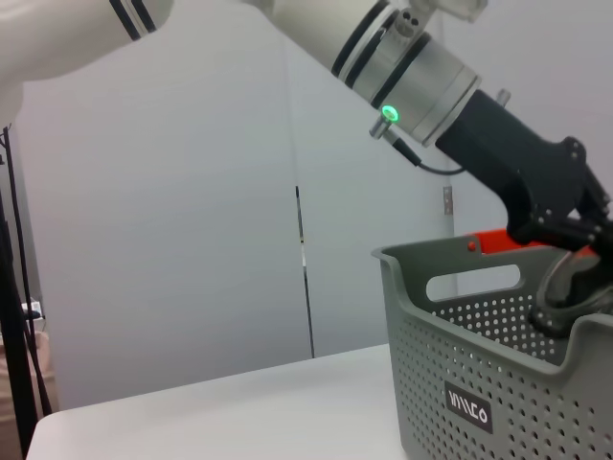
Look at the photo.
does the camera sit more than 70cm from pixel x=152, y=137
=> Yep.
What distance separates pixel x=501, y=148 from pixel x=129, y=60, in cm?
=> Around 65cm.
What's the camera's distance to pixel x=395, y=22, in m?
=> Around 0.41m.
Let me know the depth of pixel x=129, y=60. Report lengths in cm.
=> Around 89cm.
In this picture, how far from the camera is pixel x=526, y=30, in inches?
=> Around 29in.
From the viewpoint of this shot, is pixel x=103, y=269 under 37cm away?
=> Nope.
